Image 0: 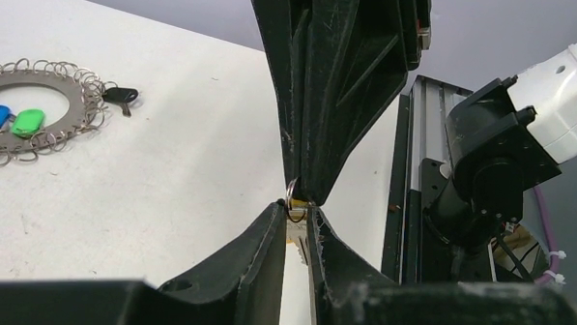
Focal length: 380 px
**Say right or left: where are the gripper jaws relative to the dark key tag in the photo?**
right

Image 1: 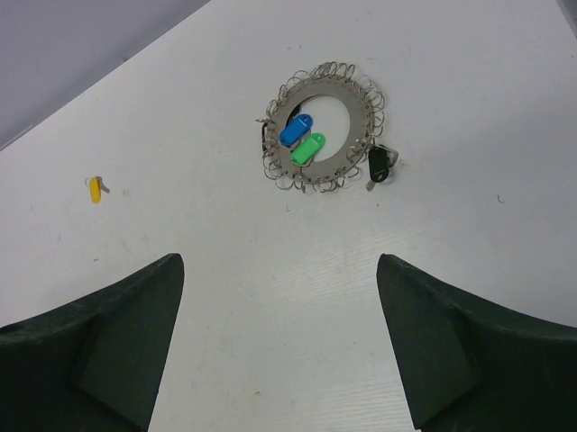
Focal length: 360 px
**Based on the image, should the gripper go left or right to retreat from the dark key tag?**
left

